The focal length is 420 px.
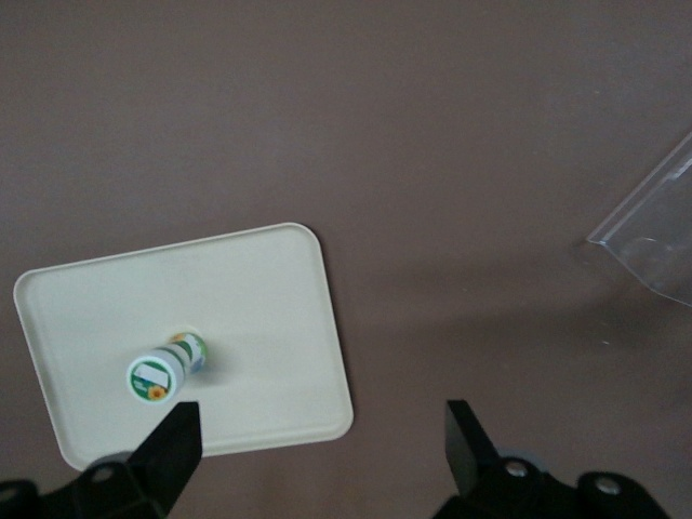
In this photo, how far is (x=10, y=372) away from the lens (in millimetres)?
532

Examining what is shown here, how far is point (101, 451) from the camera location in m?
0.540

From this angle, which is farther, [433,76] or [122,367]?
[122,367]

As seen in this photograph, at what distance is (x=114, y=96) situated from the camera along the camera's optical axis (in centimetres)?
47.2

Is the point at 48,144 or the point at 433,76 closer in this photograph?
the point at 433,76

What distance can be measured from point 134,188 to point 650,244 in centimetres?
59.2

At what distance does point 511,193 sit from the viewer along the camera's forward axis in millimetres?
460

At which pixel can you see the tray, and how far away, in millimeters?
[258,314], 497 millimeters

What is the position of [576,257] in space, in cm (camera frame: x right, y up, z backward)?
(25.4, 0.3, -46.7)

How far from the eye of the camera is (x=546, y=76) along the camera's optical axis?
1.443 ft

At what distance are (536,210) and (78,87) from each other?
21.22 inches

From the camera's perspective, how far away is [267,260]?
1.596 feet

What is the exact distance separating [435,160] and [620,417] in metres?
0.376

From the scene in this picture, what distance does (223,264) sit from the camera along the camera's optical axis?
492 mm

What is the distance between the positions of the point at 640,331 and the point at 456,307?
0.212 metres

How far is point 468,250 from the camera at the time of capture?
1.552ft

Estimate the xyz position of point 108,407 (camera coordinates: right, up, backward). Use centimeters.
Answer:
(-31.1, -18.9, -52.9)
